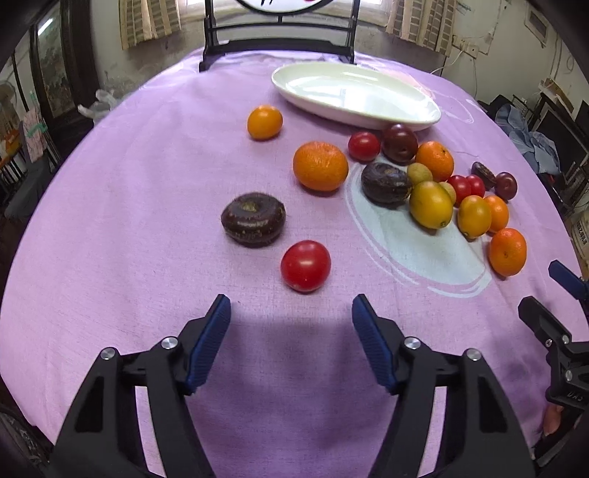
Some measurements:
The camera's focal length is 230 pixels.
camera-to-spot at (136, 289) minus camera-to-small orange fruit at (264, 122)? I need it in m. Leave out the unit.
-0.071
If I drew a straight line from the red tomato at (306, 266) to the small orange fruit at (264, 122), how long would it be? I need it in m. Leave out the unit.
0.157
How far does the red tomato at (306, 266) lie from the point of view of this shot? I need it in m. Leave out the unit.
0.121
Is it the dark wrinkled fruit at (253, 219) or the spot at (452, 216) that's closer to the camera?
dark wrinkled fruit at (253, 219)
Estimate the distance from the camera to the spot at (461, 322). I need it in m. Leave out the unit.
0.124
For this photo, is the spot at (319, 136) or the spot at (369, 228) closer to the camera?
spot at (369, 228)
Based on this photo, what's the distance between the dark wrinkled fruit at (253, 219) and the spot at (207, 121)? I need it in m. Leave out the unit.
0.183
